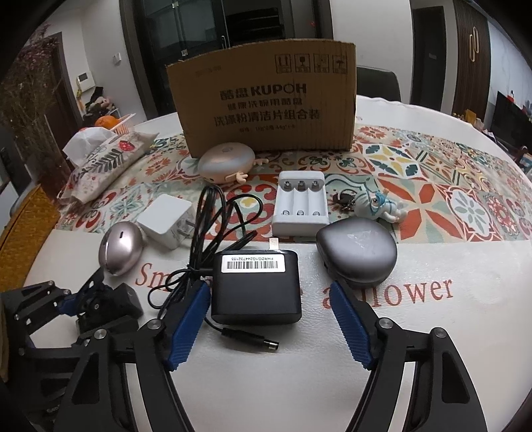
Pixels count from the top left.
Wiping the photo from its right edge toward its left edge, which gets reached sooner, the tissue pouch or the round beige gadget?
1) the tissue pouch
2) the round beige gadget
2)
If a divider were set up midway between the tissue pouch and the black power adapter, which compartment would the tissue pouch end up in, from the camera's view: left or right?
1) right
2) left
2)
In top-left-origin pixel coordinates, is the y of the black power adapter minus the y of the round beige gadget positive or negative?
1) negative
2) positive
2)
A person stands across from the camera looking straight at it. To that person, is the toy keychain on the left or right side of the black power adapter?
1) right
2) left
2)
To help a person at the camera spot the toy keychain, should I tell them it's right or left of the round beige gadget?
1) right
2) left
1)
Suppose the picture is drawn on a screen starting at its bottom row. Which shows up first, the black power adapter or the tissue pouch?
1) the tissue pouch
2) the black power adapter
2)
